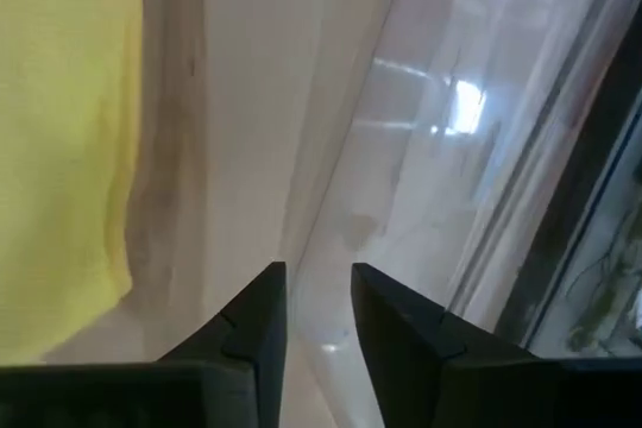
Operator: Relative to the gripper, how far over to the left or right is the yellow cloth at <27, 63>? Round it. Write numbers in words.
Robot: Left by eight centimetres.
Operator: Does pointing the jaws straight at the yellow cloth at <27, 63> require an upward or a downward shift in the gripper camera image?
Robot: Up.
Operator: Camera-to-yellow cloth at <27, 63> range? Round it. Write numbers in words.
Robot: Eleven centimetres.
